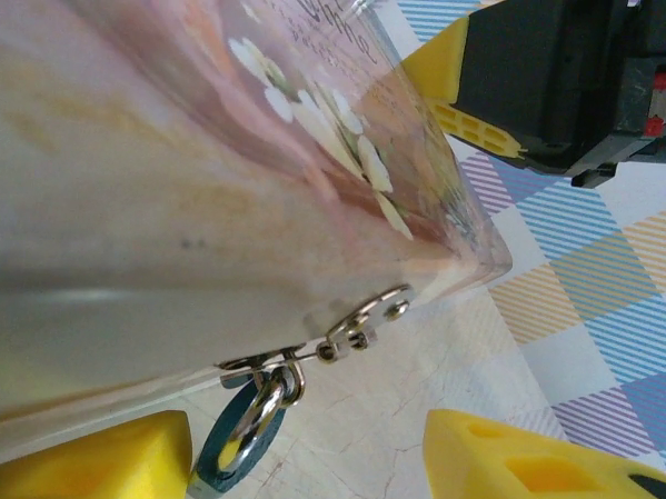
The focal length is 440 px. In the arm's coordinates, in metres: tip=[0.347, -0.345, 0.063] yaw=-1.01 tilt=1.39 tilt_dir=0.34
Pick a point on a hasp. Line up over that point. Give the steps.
Hasp: pixel (338, 333)
Where the gripper would land: (178, 485)
Gap right in the image ~ -0.015 m (measured parallel to the ground, though from here the point appears right of the landing spot)
Gap up in the image ~ 0.007 m
Image right, in the arm's axes = (cos(yaw), sin(yaw)) = (cos(-1.01), sin(-1.01)) = (0.532, -0.847)
Image up, in the arm's axes = (-sin(yaw), cos(yaw)) = (0.847, 0.532)
Move = gap right * image right + gap up * image up = -0.015 * (0.532, -0.847) + 0.007 * (0.847, 0.532) = (-0.002, 0.016) m
Target = tip + move = (0.347, -0.345) + (-0.002, 0.016) = (0.345, -0.329) m
Distance to move = sqrt((-0.002)**2 + 0.016**2) = 0.016 m
Lined up already (within 0.02 m)? 0.016 < 0.02, so yes
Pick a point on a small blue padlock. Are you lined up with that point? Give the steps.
Small blue padlock: pixel (227, 450)
Where the gripper would land: (178, 485)
Gap right in the image ~ -0.012 m (measured parallel to the ground, though from here the point appears right of the landing spot)
Gap up in the image ~ -0.004 m
Image right, in the arm's axes = (cos(yaw), sin(yaw)) = (cos(-1.01), sin(-1.01)) = (0.532, -0.847)
Image up, in the arm's axes = (-sin(yaw), cos(yaw)) = (0.847, 0.532)
Move = gap right * image right + gap up * image up = -0.012 * (0.532, -0.847) + (-0.004) * (0.847, 0.532) = (-0.010, 0.008) m
Target = tip + move = (0.347, -0.345) + (-0.010, 0.008) = (0.337, -0.337) m
Distance to move = sqrt((-0.010)**2 + 0.008**2) = 0.013 m
Lined up (within 0.02 m)? 0.013 < 0.02, so yes
